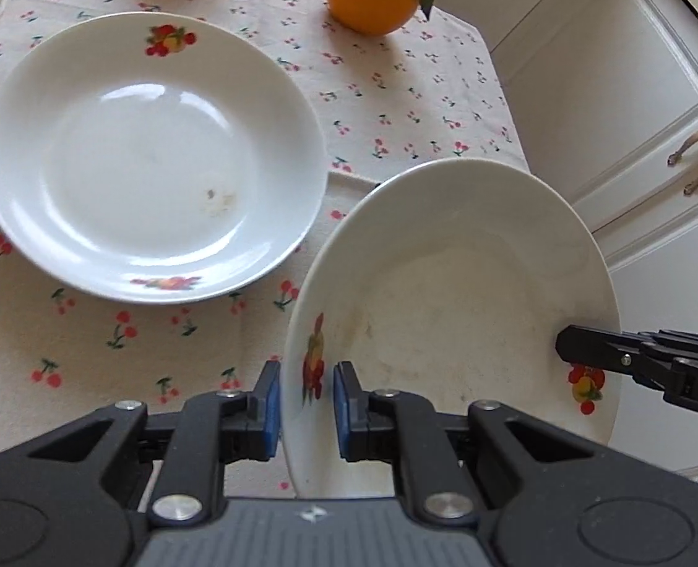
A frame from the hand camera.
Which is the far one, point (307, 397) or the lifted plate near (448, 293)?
lifted plate near (448, 293)
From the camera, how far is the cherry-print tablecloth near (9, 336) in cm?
16.6
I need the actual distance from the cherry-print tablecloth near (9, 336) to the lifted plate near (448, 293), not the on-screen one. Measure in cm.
19.5
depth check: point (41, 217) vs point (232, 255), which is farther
point (232, 255)
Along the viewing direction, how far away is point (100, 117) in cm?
22.2
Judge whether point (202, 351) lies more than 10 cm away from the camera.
Yes.
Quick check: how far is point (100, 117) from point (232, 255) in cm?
11.5
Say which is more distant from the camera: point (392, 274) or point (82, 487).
point (392, 274)
